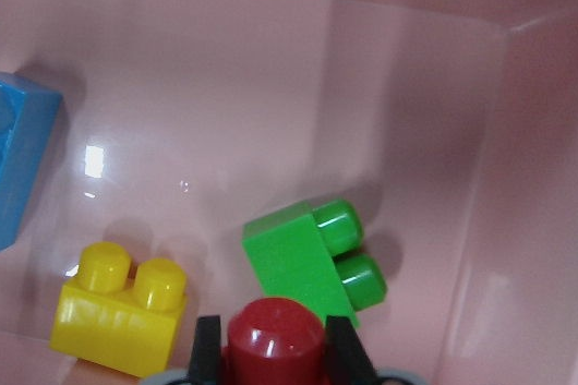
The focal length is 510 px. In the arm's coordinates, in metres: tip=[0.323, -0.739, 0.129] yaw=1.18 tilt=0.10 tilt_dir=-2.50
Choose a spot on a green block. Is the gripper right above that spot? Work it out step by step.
Green block: at (292, 245)
Where the gripper would land: (272, 347)
Offset right in the picture ≈ 0.009 m
Offset up in the picture ≈ 0.013 m
Picture right, in the arm's axes = (cos(yaw), sin(yaw)) = (cos(1.18), sin(1.18)) = (0.381, 0.925)
Picture up, in the arm's axes = (-sin(yaw), cos(yaw)) = (-0.925, 0.381)
Move = offset right * picture right + offset up * picture up = 0.009 * (0.381, 0.925) + 0.013 * (-0.925, 0.381) = (-0.009, 0.013) m
New position = tip + move = (0.323, -0.739) + (-0.009, 0.013) = (0.314, -0.726) m
Distance to move = sqrt((-0.009)^2 + 0.013^2) = 0.016 m
Lined up (within 0.02 m)? 0.016 < 0.02, so yes
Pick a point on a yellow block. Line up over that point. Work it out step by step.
Yellow block: at (116, 322)
Where the gripper would land: (272, 347)
Offset right in the picture ≈ -0.084 m
Offset up in the picture ≈ -0.028 m (as if seen from straight overhead; perspective puts the point's pixel above the landing spot)
Picture right, in the arm's axes = (cos(yaw), sin(yaw)) = (cos(1.18), sin(1.18)) = (0.381, 0.925)
Picture up, in the arm's axes = (-sin(yaw), cos(yaw)) = (-0.925, 0.381)
Move = offset right * picture right + offset up * picture up = -0.084 * (0.381, 0.925) + (-0.028) * (-0.925, 0.381) = (-0.006, -0.088) m
New position = tip + move = (0.323, -0.739) + (-0.006, -0.088) = (0.317, -0.827) m
Distance to move = sqrt((-0.006)^2 + (-0.088)^2) = 0.088 m
Lined up before the move (within 0.02 m)? 0.088 >= 0.02, so no
